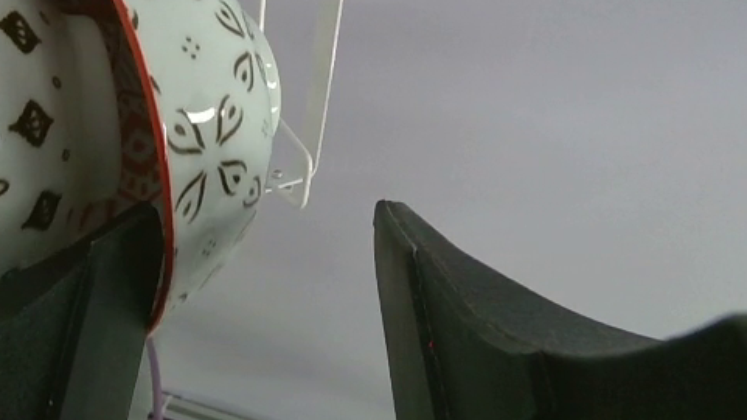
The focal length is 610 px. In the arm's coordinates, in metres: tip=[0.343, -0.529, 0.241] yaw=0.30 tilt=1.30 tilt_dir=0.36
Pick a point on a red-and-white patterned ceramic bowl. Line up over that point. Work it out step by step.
Red-and-white patterned ceramic bowl: pixel (199, 106)
Where the gripper would land: (242, 207)
Gap right in the image ≈ 0.001 m
Gap up in the image ≈ 0.031 m
Image right, in the arm's axes = (cos(yaw), sin(yaw)) = (cos(0.30), sin(0.30)) = (0.955, 0.296)
Image up, in the arm's axes = (-sin(yaw), cos(yaw)) = (-0.296, 0.955)
Move = gap right × image right + gap up × image up = 0.001 × (0.955, 0.296) + 0.031 × (-0.296, 0.955) = (-0.008, 0.030) m
Goal = tip + move = (0.343, -0.529) + (-0.008, 0.030) = (0.335, -0.499) m
Distance to move = √((-0.008)² + 0.030²) = 0.031 m
Lined up before moving (within 0.02 m)? 0.031 ≥ 0.02, so no
